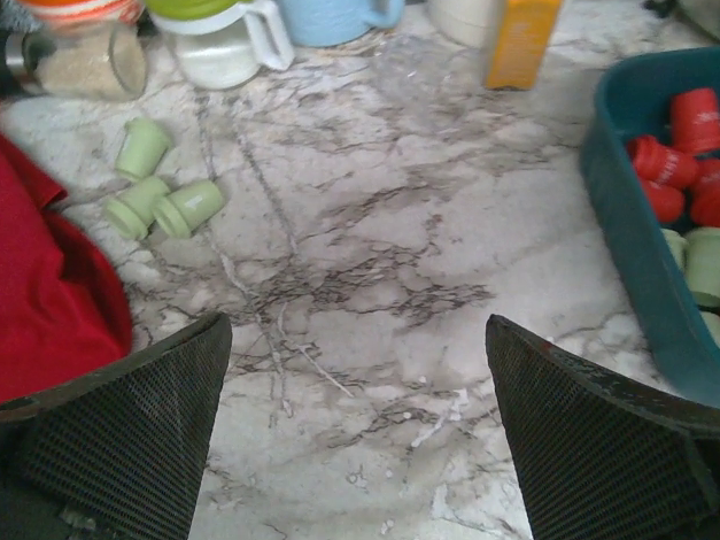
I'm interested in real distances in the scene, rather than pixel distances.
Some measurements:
How far would I have to move to get from the spot at pixel (32,309) to the spot at pixel (369,269) in a straight line? Say it as you would aloud.
Answer:
Eight inches
Along the viewing direction, how far away is the basket at (637,256)? Say it as you would aloud.
Answer:
Eleven inches
Pick the farther one: the spot at pixel (12,411) or the spot at pixel (597,177).
Answer:
The spot at pixel (597,177)
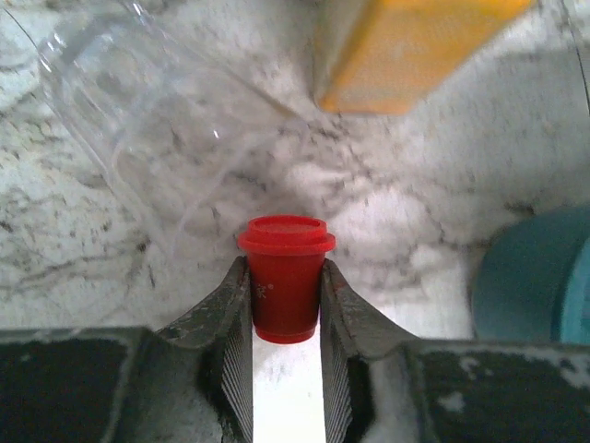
How far would I have to move to get from the red capsule at (286,286) to the orange-capped bottle at (414,47) in a straight line? Say it as you would aloud.
Answer:
Three inches
Along the viewing direction, how far away is the red capsule at (286,286)? Say it as you would aloud.
Answer:
Five inches
Pick the farther one: the spot at pixel (85,223) or the orange-capped bottle at (414,47).
Answer:
The spot at pixel (85,223)
